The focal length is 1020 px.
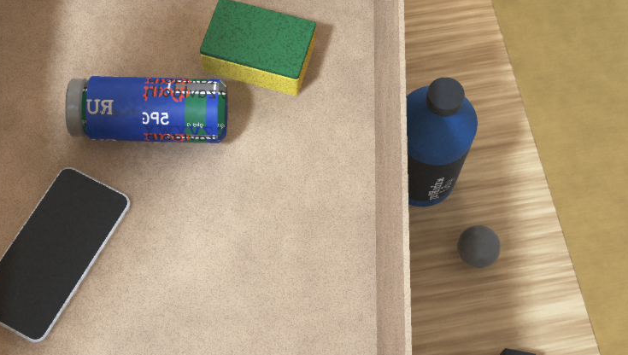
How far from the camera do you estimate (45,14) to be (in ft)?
3.41

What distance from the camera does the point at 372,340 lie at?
36.11 inches

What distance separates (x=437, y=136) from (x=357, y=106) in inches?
6.69

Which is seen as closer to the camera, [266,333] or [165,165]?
[266,333]

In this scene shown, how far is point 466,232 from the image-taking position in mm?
929

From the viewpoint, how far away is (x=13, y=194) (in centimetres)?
96.1

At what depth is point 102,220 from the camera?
3.100 ft

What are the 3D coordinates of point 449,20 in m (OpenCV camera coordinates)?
(0.140, -0.162, 1.053)

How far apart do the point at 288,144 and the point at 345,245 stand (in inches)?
4.57

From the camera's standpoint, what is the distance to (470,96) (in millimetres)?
1020

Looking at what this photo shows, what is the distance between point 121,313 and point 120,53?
0.886 ft

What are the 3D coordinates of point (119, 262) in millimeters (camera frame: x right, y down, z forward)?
(-180, 78, 938)

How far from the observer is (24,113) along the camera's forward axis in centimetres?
99.4

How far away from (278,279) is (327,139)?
0.15m

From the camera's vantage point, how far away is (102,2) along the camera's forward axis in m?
1.05
